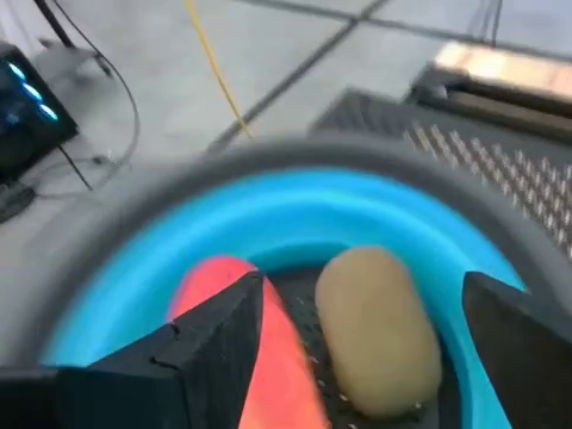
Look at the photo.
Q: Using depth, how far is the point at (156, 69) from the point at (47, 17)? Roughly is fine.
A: about 0.7m
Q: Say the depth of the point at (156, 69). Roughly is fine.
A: about 2.6m
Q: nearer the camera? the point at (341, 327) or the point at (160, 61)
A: the point at (341, 327)
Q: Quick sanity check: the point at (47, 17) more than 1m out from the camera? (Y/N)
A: Y
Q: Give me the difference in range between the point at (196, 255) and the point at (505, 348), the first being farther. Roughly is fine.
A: about 0.1m
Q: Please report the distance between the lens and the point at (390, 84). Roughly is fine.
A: about 2.0m
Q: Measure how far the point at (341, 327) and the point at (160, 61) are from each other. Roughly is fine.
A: about 2.8m
